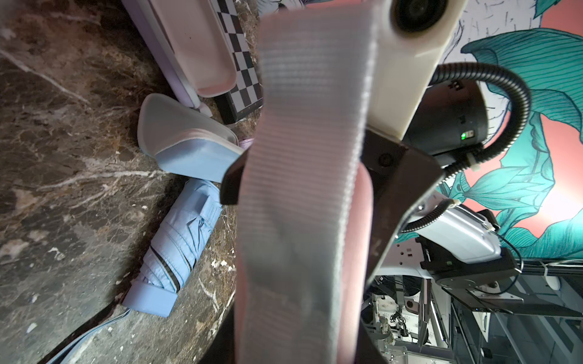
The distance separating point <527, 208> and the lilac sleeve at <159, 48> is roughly 0.992 m.
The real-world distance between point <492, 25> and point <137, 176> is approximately 0.816 m.
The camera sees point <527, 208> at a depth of 0.625 m.
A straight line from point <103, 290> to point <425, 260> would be 0.485 m long.
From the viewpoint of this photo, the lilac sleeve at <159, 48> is 0.231 m away.
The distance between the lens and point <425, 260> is 0.387 m.
